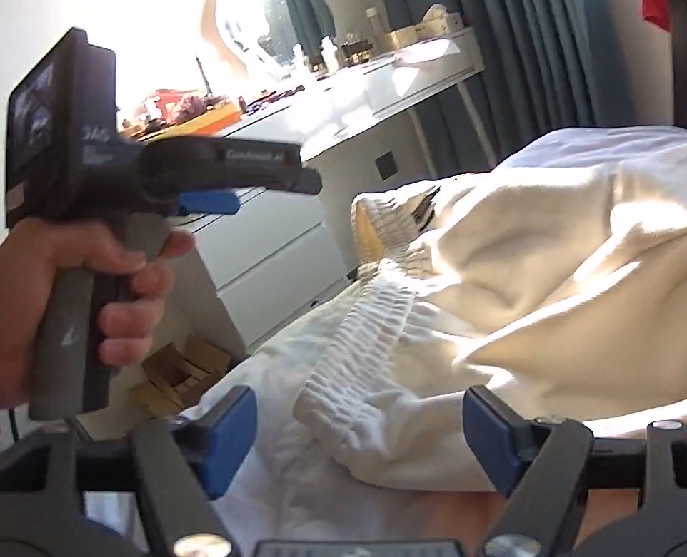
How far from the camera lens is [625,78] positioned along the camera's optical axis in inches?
57.46

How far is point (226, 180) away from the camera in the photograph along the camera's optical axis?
25.5cm

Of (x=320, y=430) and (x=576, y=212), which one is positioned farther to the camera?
(x=576, y=212)

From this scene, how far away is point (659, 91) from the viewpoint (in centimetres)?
139.1

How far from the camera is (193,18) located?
1425mm

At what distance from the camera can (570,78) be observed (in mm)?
1532

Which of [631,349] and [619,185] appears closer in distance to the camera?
[631,349]

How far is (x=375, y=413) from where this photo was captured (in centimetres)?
33.5

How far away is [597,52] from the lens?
1.398m

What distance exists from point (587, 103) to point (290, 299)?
1.130 m

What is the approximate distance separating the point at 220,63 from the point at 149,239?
4.672ft

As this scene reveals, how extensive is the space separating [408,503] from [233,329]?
1.034 meters

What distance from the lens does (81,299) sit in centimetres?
22.7

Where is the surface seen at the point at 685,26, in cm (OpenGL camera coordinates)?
(56.7, 42.2, -68.1)

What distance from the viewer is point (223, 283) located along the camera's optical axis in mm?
1230

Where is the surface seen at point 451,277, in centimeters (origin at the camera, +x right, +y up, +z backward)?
(8.9, 0.1, -43.4)

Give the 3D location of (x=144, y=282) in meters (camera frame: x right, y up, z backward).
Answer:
(-0.098, -0.002, -0.251)

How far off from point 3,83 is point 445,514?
1436 mm

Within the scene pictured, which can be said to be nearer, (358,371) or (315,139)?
(358,371)

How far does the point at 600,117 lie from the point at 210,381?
141.4 cm

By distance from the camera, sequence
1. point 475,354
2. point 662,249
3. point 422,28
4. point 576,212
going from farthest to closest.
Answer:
point 422,28 > point 576,212 > point 475,354 > point 662,249

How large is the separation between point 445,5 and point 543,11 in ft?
1.296

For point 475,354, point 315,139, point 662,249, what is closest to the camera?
point 662,249
